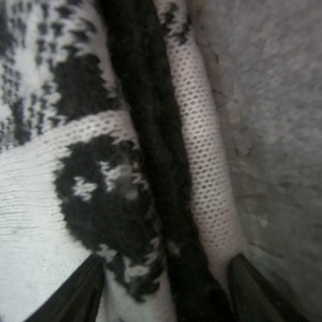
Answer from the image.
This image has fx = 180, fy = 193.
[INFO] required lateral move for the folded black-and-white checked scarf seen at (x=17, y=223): left
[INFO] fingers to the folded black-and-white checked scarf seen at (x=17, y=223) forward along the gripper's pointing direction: 2.6 centimetres
